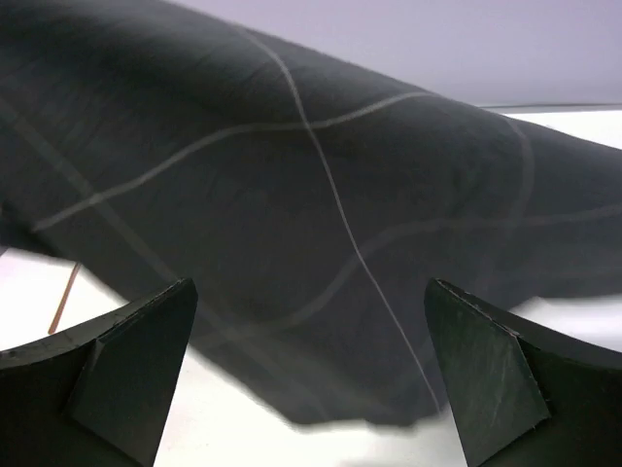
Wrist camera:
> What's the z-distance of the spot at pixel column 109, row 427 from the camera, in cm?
Roughly 9 cm.
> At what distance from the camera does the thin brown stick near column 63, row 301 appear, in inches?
Roughly 25 in.
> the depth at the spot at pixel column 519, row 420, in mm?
Roughly 80 mm.
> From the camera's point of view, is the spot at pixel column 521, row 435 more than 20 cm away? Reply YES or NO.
NO.
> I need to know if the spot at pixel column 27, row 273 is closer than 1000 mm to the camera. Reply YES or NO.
YES.
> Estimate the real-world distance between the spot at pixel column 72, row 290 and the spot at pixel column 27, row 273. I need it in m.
Roughly 0.13 m.
